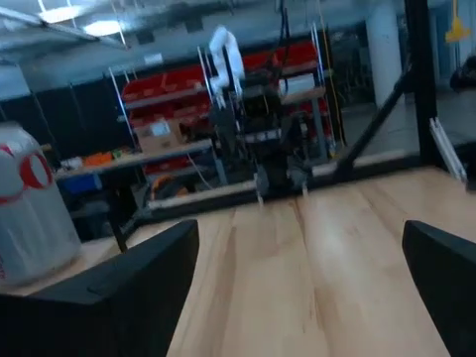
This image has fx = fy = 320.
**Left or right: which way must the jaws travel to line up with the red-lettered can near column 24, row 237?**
Left.

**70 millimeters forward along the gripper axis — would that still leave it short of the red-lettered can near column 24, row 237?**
Yes.

